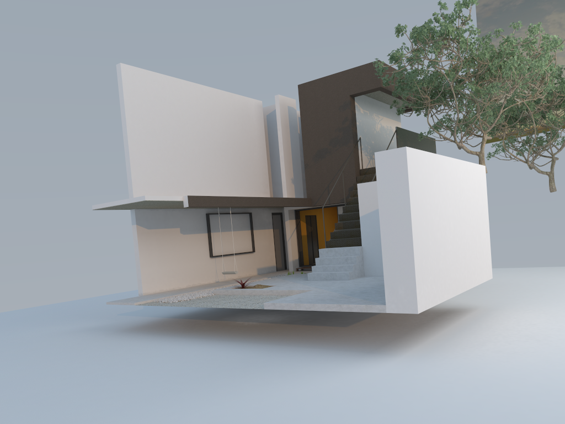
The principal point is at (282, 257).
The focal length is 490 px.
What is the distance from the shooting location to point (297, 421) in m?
4.99

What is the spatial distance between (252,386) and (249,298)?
13.2 feet

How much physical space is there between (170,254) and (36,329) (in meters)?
3.96

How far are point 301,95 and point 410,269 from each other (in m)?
9.66

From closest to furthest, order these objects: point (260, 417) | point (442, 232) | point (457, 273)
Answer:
point (260, 417)
point (442, 232)
point (457, 273)

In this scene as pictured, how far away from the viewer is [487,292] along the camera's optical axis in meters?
12.5

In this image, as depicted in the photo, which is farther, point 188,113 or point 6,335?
point 188,113

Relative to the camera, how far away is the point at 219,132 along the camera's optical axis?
14771 millimetres

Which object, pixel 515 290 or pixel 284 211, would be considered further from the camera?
pixel 284 211

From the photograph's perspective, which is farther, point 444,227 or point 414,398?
point 444,227

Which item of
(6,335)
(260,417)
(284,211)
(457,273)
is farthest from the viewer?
(284,211)

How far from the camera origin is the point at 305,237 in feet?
55.2

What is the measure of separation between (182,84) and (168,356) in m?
8.48

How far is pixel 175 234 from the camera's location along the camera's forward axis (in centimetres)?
1323

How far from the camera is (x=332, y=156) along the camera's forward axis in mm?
14535

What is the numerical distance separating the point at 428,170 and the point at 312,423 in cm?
439

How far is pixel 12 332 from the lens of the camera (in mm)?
12658

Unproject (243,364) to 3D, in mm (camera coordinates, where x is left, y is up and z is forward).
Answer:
(595, -1622, 7454)

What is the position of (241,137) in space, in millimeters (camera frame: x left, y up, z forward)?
(1314, 3861, 15569)

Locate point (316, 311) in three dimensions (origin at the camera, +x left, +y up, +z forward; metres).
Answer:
(-0.84, -1.30, 11.83)

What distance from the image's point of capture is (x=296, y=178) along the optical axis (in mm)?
16506

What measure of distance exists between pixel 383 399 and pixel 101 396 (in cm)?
365

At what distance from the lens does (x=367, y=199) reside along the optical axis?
11.6 m
